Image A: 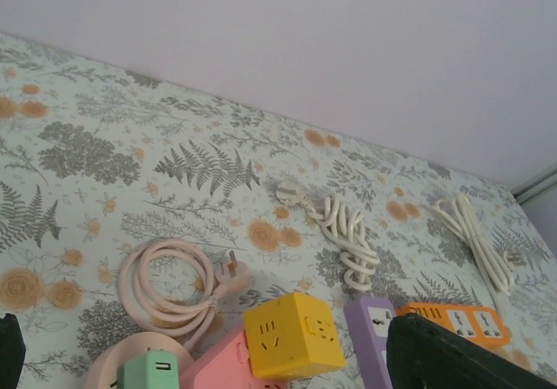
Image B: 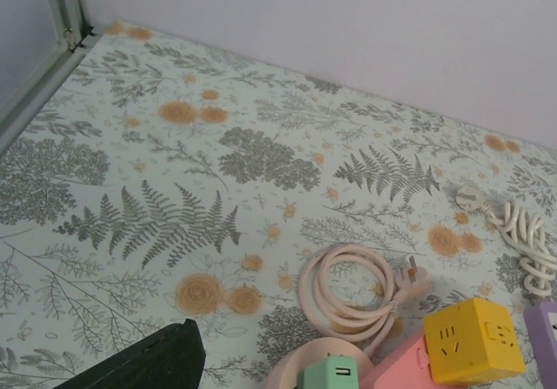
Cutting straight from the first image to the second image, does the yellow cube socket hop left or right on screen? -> Right.
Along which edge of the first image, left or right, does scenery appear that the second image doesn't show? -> Right.
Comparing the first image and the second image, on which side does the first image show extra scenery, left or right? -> Right.
